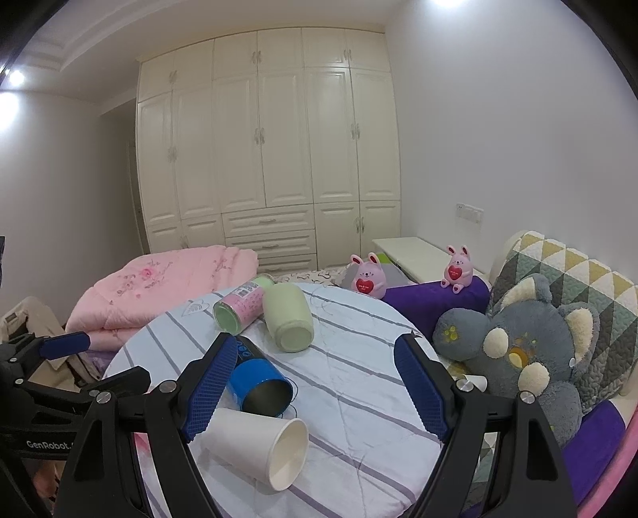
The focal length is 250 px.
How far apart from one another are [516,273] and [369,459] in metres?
0.82

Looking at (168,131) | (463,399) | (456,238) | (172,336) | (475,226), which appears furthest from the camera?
(168,131)

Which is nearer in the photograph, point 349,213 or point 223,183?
point 223,183

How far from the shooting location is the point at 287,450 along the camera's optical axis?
0.611 feet

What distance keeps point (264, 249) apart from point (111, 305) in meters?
1.43

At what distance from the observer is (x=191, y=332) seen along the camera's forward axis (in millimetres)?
412

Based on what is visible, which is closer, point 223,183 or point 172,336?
point 172,336

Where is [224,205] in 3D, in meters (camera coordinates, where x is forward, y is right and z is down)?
(1.926, -0.765, -0.565)

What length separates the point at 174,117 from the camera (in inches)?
61.20

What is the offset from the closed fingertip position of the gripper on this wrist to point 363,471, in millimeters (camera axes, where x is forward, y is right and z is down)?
(45, 46, 154)

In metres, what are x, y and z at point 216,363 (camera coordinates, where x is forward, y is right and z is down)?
(0.091, -0.041, 0.037)

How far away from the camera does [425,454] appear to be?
181 millimetres

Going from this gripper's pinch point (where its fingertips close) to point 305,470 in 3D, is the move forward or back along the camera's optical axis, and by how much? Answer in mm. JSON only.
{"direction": "forward", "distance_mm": 52}

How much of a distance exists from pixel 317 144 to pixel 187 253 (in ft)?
4.30

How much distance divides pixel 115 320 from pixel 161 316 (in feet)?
1.89

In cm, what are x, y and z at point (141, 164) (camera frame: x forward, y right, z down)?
(165.7, -156.7, -98.2)

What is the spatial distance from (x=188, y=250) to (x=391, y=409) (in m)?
1.64

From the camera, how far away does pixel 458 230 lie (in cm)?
128.6

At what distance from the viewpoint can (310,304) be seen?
0.49 meters

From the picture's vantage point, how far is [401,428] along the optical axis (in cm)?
21.6

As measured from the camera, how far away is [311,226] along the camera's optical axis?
2.08 metres

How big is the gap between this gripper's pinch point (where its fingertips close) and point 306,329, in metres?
0.23

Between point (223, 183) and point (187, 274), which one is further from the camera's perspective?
point (223, 183)

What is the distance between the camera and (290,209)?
2006mm

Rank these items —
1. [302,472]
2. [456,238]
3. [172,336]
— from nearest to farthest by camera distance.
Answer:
[302,472]
[172,336]
[456,238]

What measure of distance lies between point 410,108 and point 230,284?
5.958ft

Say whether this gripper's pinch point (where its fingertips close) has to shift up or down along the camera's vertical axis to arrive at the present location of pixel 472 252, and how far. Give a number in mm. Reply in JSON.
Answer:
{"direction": "up", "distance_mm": 151}
